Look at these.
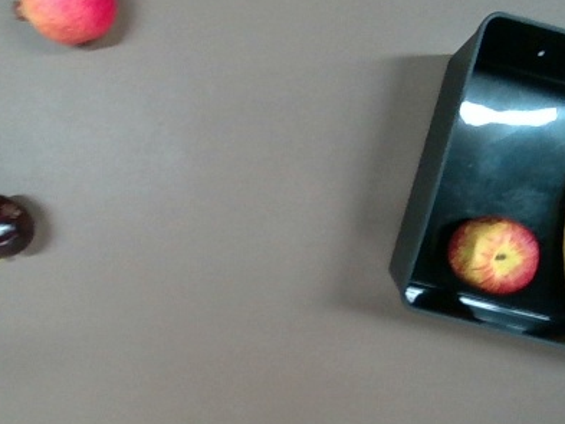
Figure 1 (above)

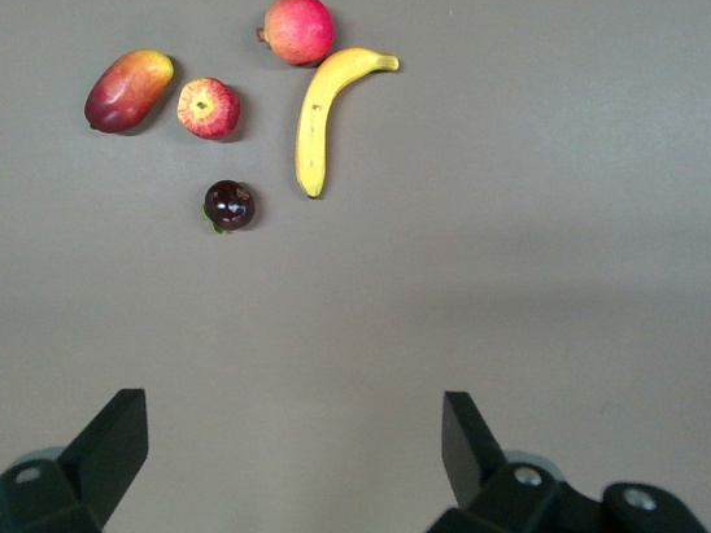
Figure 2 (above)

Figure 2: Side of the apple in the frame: left.
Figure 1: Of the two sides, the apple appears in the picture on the right.
